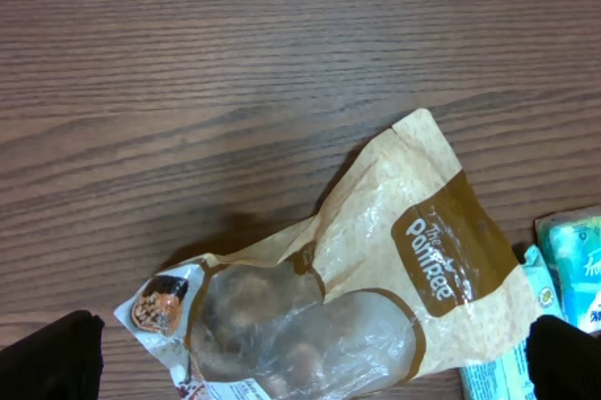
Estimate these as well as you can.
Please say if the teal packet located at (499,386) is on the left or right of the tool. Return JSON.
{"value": "right"}
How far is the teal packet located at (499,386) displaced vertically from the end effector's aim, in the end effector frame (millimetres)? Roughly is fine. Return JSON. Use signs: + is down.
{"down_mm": 160}
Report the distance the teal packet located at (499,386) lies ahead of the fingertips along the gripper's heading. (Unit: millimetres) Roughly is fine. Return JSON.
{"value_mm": 119}
